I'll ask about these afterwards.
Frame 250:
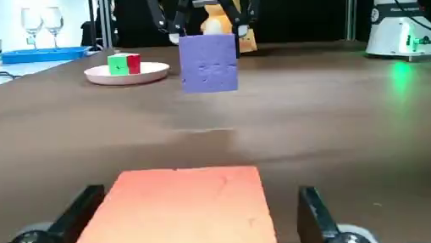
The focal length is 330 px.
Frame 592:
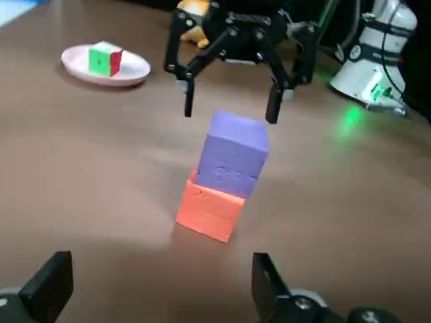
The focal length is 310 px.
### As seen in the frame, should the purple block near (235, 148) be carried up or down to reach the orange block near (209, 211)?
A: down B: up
A

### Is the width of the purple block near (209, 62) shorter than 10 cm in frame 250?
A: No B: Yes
B

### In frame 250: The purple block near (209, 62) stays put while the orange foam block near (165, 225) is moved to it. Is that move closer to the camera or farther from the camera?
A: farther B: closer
A

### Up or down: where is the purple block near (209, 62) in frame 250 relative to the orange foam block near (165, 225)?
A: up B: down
A

